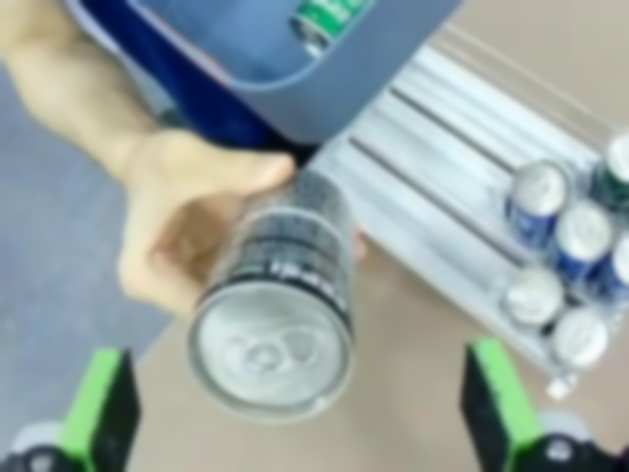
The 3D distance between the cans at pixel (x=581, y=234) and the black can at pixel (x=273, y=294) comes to 373 millimeters.
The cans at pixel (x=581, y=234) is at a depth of 469 millimeters.
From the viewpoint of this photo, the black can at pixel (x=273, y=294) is 182 millimeters away.
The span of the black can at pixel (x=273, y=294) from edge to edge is 45 millimeters.
